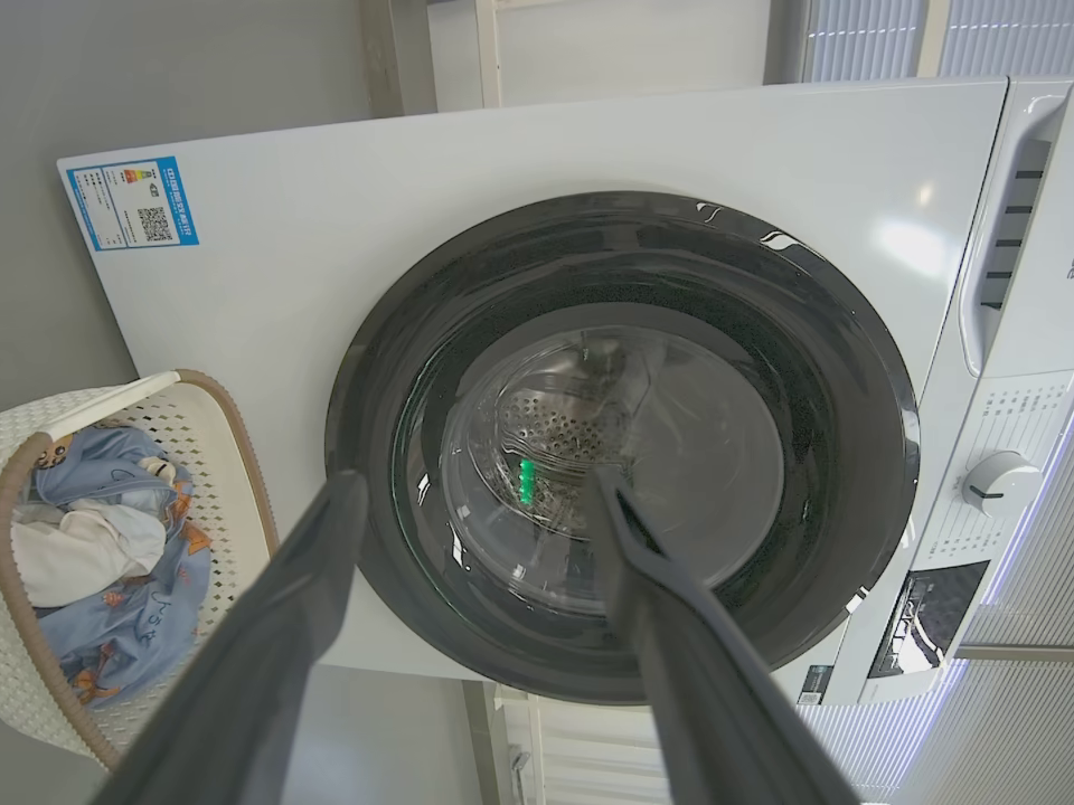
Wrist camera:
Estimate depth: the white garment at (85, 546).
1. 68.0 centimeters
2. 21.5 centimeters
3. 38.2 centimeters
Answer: 3.
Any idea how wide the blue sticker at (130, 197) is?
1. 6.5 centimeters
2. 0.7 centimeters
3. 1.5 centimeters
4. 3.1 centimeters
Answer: 1.
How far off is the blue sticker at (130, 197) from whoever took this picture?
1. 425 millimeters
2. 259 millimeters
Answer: 1.
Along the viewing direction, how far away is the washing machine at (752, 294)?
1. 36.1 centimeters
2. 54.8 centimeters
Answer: 1.
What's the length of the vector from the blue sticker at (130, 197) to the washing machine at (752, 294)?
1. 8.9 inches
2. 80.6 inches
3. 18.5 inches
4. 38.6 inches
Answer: 3.
